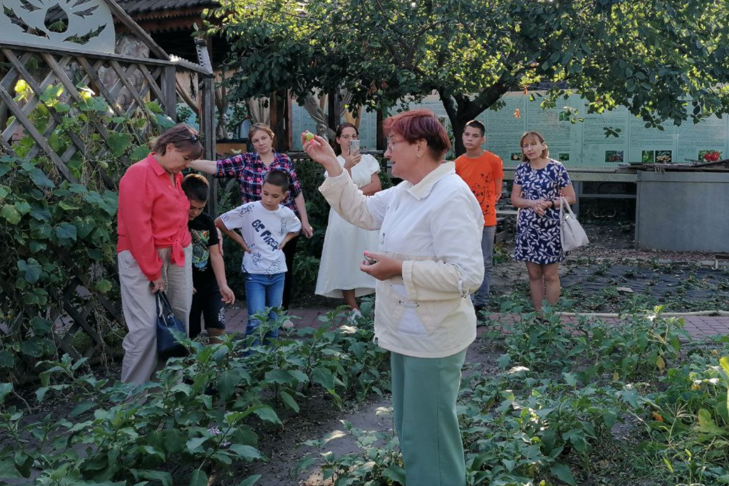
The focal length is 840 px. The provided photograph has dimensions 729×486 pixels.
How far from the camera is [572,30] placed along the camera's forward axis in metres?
7.86

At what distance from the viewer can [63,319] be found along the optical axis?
20.1 ft

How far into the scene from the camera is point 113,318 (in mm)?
6048

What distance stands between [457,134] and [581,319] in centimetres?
453

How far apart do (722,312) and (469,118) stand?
3729mm

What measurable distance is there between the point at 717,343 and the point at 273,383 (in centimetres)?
307

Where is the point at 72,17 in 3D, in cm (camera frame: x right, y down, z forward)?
(-229, -178, 663)

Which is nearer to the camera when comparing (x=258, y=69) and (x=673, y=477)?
(x=673, y=477)

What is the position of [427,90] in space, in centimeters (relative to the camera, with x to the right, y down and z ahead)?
(68, -165, 909)

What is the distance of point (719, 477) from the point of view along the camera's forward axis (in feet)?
11.8

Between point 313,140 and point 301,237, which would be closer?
point 313,140

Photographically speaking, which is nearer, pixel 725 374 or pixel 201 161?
pixel 725 374

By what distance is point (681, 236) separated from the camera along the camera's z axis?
12.1 metres

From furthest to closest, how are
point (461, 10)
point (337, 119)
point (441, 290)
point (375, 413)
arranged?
point (337, 119) > point (461, 10) > point (375, 413) > point (441, 290)

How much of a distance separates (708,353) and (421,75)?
4.62 meters

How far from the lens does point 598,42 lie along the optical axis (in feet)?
26.2

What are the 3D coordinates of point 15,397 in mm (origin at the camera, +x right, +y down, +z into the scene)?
(-2184, 965, 5288)

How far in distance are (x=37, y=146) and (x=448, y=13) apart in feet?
14.7

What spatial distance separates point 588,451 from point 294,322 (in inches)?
146

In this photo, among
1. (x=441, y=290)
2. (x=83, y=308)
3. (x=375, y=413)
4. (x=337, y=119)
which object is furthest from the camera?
(x=337, y=119)

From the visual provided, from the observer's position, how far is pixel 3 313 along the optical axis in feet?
16.9

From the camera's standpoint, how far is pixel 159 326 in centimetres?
490

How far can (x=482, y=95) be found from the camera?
956 centimetres
